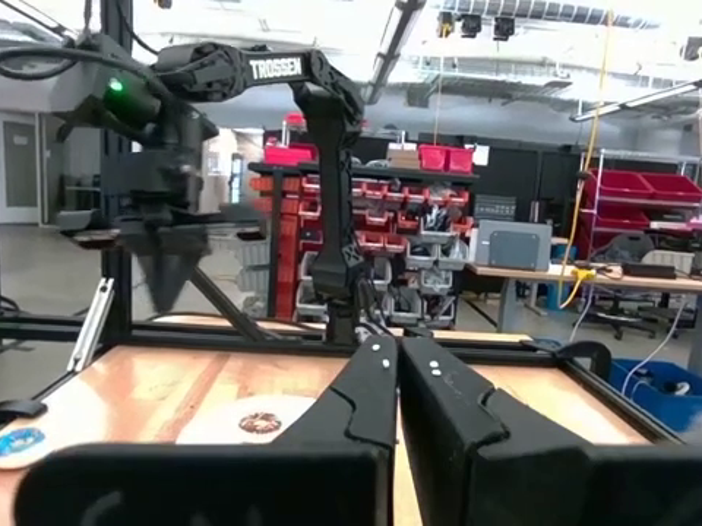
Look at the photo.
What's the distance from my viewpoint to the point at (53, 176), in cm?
450.7 centimeters

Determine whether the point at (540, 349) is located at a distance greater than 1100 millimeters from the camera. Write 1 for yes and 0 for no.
0

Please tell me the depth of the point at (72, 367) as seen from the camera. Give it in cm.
63.5 centimeters

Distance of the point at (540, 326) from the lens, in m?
3.201 meters

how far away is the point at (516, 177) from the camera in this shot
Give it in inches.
156.9 inches

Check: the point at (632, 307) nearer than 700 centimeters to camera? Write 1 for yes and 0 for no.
1

